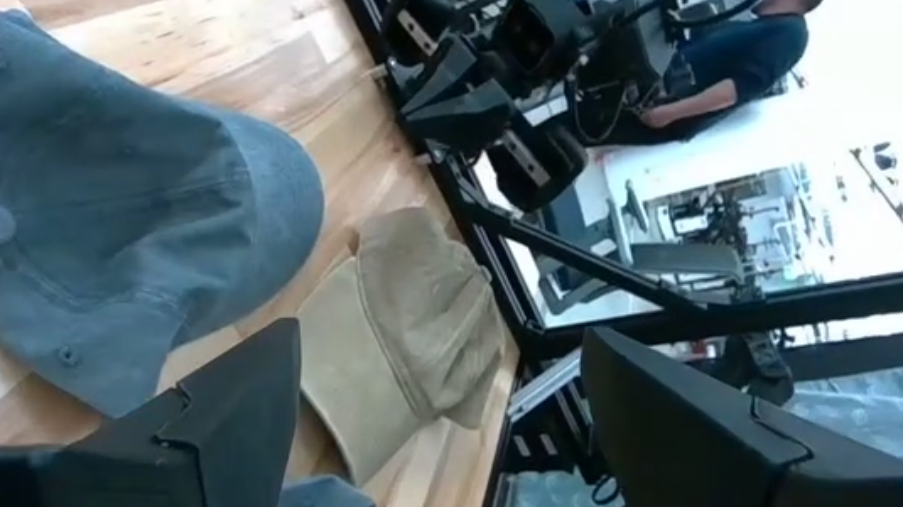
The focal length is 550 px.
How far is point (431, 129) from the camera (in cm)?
37.8
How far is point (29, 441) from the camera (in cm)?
24.7
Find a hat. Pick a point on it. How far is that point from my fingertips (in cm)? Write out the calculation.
Where the fingertips would meet: pixel (464, 354), depth ≈ 11.0 cm
Hat: pixel (142, 196), depth ≈ 29.4 cm
Forward = object depth − fingertip depth = 29.4 − 11.0 = 18.4 cm
Right of the fingertips ≈ -15.7 cm
Down from the fingertips ≈ -5.2 cm
Distance = √(forward² + right² + down²) = √(18.4² + (-15.7)² + (-5.2)²) = 24.7 cm
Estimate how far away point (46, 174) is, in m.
0.264
